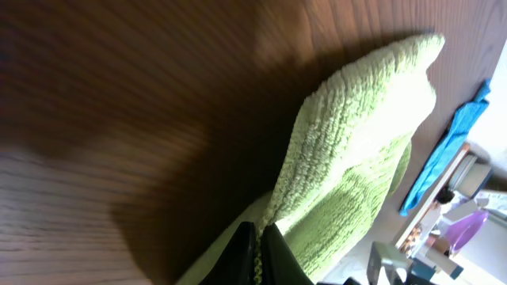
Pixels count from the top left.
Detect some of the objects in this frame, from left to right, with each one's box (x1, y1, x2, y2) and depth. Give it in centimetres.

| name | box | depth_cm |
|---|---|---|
| blue cloth | [400, 79, 490, 216] | 55.1 |
| purple plastic object | [444, 211, 489, 252] | 146.4 |

